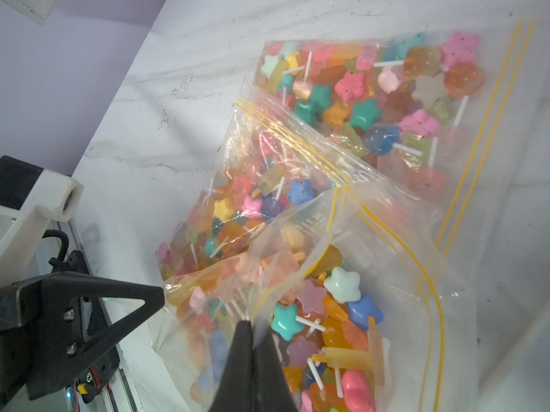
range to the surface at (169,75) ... 33 cm
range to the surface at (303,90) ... 21 cm
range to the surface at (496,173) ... 16 cm
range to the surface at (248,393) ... 6 cm
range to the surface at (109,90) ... 42 cm
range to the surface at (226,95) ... 27 cm
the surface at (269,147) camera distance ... 21 cm
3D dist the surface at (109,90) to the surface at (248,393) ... 55 cm
